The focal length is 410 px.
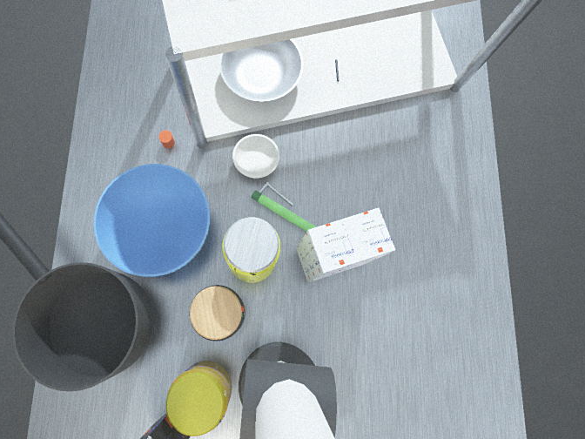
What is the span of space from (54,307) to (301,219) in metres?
0.42

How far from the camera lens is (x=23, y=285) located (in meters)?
1.22

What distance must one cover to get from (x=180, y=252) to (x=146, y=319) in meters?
0.12

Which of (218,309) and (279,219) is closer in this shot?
(218,309)

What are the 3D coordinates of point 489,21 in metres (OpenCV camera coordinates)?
(0.732, -0.740, 1.590)

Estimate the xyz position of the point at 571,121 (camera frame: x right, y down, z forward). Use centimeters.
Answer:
(97.3, -34.4, 152.1)

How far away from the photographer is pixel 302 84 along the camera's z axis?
0.72 meters

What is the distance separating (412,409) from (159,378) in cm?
38.8

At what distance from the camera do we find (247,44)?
0.48m

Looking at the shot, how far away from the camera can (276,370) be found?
1.508 ft

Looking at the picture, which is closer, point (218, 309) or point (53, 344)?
point (218, 309)

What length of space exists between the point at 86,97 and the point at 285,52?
36.7 cm

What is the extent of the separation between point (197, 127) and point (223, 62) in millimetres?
150

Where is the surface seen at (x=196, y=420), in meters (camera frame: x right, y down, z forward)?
(-0.119, 0.248, 0.493)

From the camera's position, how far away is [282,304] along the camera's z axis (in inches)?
25.68

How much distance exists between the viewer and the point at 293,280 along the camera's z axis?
0.66 meters

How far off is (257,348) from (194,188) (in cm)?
26.7

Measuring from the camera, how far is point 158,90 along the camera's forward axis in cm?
71.7

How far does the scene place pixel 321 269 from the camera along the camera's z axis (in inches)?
20.40

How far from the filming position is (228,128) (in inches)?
27.33
